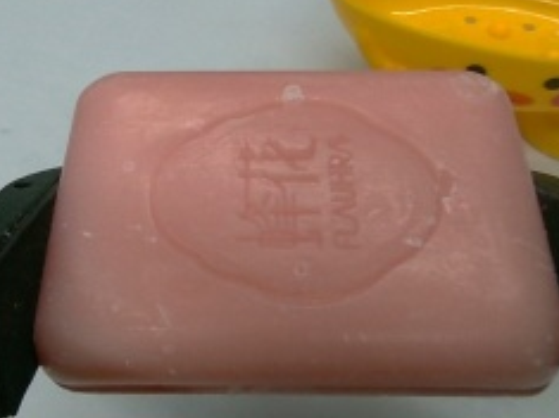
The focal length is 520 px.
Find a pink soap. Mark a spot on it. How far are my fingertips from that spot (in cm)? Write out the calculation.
Where the fingertips would meet: pixel (285, 205), depth ≈ 11.2 cm
Pink soap: pixel (298, 250), depth ≈ 7.2 cm
Forward = object depth - fingertip depth = 7.2 - 11.2 = -4.0 cm
Right of the fingertips ≈ -0.1 cm
Down from the fingertips ≈ 0.4 cm
Distance = sqrt(forward^2 + right^2 + down^2) = sqrt((-4.0)^2 + (-0.1)^2 + 0.4^2) = 4.0 cm
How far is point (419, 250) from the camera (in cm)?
7.2
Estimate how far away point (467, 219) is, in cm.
7.4
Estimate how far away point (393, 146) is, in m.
0.079
